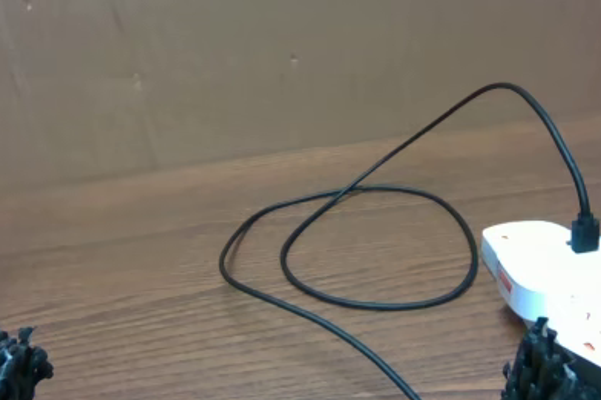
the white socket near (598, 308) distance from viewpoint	27.8 cm
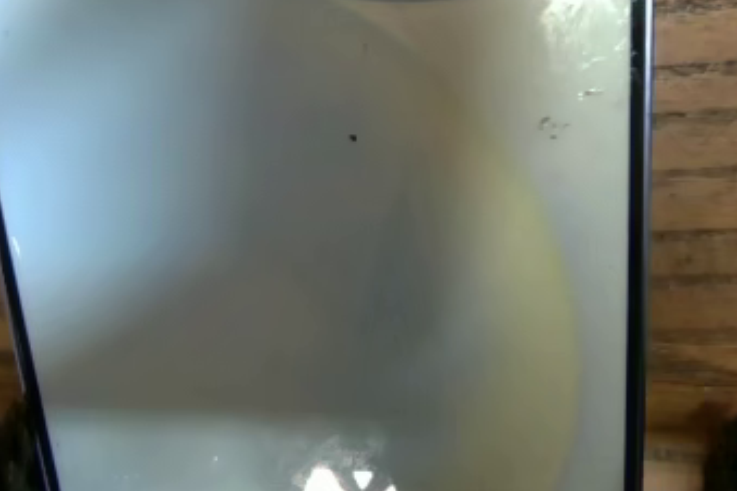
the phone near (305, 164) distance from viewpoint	8.5 cm
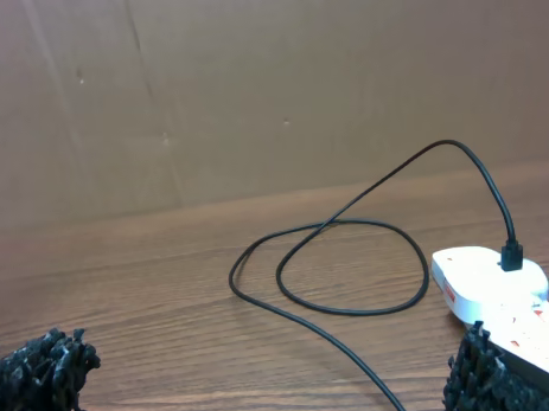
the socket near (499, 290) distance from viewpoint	28.3 cm
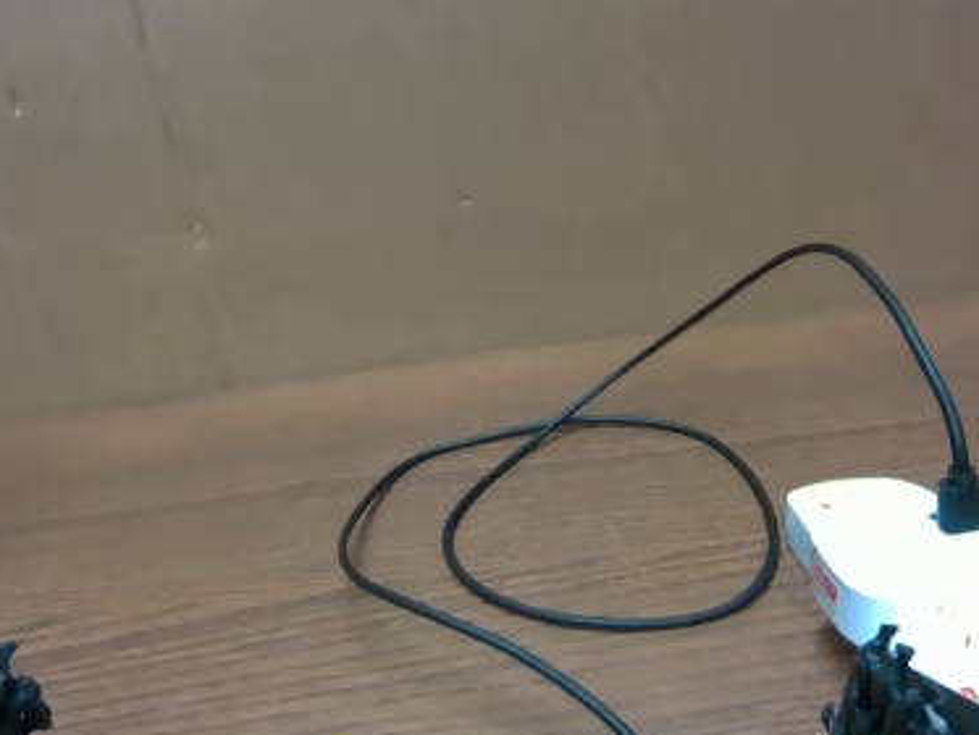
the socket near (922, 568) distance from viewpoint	28.8 cm
